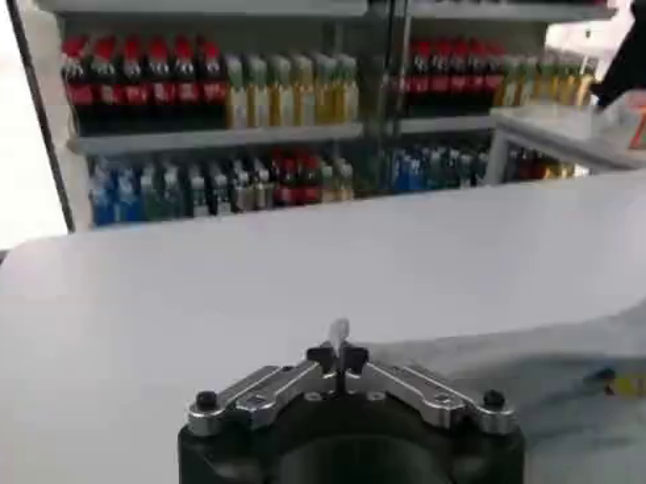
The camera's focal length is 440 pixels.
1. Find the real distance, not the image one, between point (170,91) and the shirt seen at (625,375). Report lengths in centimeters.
around 121.6 cm
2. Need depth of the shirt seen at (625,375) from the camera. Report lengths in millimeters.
around 370 mm
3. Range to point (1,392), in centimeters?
around 32.9 cm
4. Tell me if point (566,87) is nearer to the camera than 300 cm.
yep
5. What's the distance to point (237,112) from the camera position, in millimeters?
around 1301 mm
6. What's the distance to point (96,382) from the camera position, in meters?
around 0.343 m
